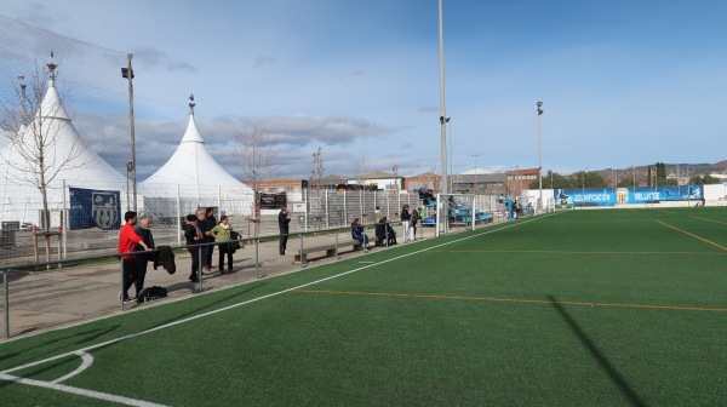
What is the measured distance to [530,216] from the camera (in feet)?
172

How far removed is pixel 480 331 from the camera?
239 inches

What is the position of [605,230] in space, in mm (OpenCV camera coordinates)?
(12211, 1377, 24781)

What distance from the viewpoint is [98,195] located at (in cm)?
1667

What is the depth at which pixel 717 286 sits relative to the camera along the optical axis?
8664 millimetres

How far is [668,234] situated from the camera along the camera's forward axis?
2086 cm

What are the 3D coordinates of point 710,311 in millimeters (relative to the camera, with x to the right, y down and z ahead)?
(4807, 1502, 6793)

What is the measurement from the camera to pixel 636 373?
4.49 meters

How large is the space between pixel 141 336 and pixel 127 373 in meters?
1.57

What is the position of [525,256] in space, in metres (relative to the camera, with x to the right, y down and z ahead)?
(4.70, 1.53, 14.24)

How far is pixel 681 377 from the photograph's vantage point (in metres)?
4.36

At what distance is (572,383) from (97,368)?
463 centimetres

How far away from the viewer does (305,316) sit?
7.12 metres

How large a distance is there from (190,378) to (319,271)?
24.3 ft

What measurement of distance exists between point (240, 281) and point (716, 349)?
28.8ft

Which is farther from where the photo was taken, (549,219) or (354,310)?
(549,219)

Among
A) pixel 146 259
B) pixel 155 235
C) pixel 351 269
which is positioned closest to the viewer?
pixel 146 259

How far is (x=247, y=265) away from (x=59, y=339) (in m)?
7.84

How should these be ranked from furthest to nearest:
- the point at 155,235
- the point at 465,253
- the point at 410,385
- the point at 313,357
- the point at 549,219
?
1. the point at 549,219
2. the point at 155,235
3. the point at 465,253
4. the point at 313,357
5. the point at 410,385

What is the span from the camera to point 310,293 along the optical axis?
903 centimetres

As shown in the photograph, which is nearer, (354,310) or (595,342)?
(595,342)

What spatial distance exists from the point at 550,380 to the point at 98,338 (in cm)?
542

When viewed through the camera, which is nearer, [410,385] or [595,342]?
[410,385]
